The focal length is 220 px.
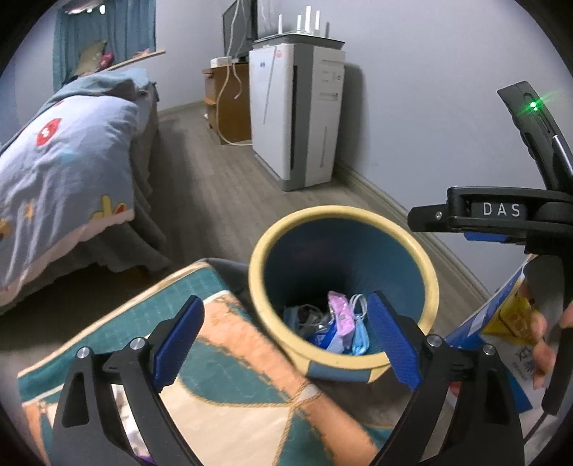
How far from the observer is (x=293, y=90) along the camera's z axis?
1.948 feet

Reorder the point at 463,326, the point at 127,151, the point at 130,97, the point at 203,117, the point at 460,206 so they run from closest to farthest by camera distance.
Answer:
the point at 460,206
the point at 127,151
the point at 463,326
the point at 130,97
the point at 203,117

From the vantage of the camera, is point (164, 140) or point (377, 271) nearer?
point (377, 271)

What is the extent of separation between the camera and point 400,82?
487 millimetres

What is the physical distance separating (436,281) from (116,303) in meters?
0.746

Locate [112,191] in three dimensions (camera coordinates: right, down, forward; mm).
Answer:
(-290, -75, 275)

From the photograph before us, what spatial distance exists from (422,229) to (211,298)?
24.8 centimetres

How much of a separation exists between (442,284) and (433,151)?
404 mm

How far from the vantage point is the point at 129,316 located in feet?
0.766

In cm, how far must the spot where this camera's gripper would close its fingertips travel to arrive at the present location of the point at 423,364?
8.8

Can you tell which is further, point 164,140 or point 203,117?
point 203,117

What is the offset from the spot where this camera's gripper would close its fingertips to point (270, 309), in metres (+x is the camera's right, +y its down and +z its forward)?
(-0.018, 0.044, 0.099)

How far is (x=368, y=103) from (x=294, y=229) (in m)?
0.620

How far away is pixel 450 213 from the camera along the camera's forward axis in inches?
3.33

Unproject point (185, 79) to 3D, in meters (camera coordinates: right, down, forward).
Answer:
(-1.250, -1.934, 1.979)

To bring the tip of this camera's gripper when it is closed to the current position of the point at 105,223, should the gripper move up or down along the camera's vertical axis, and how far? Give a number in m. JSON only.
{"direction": "up", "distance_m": 0.057}

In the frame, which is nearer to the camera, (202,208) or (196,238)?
(196,238)

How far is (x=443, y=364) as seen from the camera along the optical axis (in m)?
0.053

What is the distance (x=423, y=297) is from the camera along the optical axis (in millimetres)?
256

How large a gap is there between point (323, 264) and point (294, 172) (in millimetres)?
498

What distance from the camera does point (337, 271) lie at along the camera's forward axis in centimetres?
43.8

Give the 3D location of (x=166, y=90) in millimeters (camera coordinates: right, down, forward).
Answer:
(-1489, -1805, 1968)

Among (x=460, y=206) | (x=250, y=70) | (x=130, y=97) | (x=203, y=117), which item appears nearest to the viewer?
(x=460, y=206)

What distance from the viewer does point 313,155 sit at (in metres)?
0.803

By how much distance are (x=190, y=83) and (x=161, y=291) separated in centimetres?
285.4

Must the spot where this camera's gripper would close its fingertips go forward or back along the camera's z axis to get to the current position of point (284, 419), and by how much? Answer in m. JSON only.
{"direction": "forward", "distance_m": 0.036}

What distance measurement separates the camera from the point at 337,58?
552 mm
